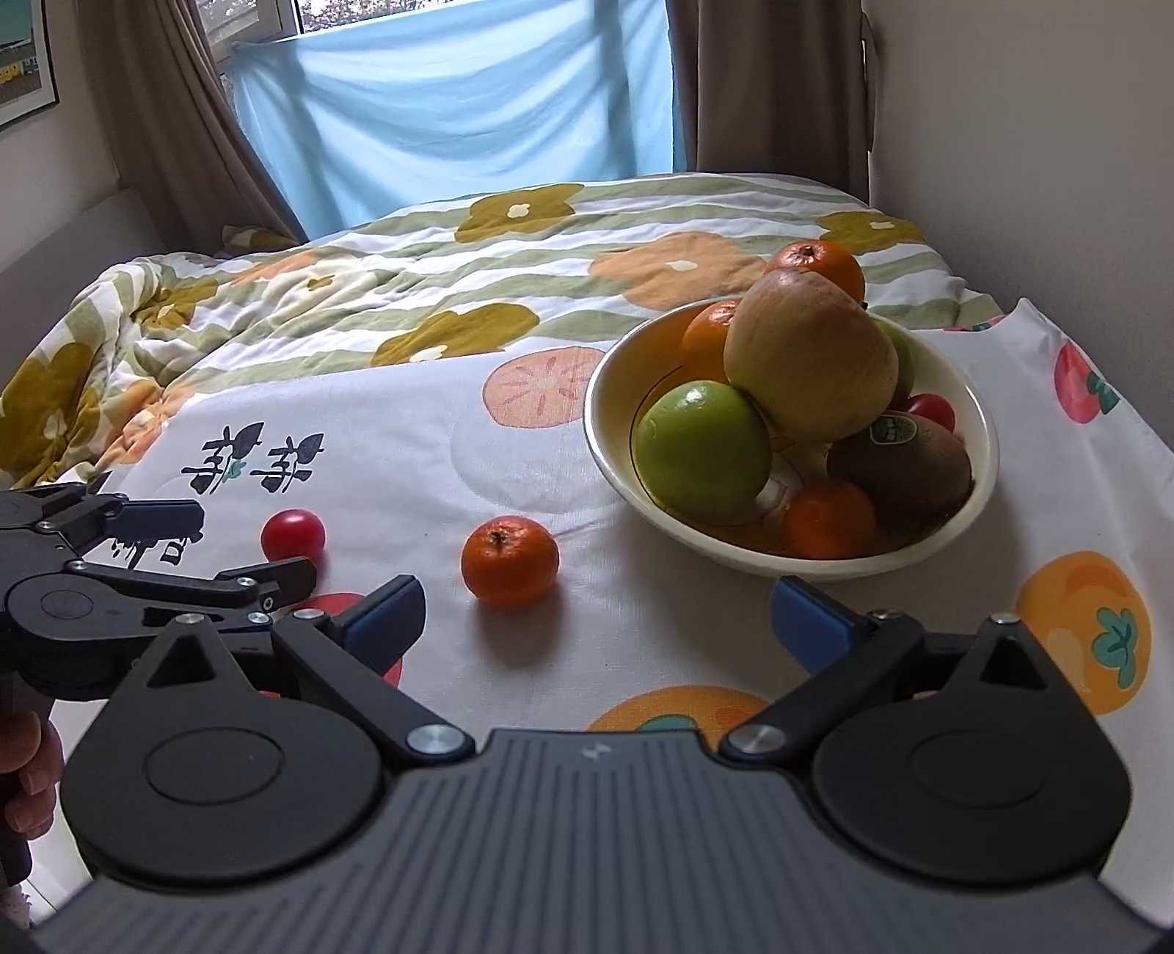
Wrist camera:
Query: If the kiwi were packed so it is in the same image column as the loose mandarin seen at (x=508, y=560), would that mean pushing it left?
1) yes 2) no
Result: 1
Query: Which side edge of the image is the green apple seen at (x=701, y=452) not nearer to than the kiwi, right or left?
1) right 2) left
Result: 1
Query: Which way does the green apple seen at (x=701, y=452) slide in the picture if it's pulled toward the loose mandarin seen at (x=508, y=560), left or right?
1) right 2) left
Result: 2
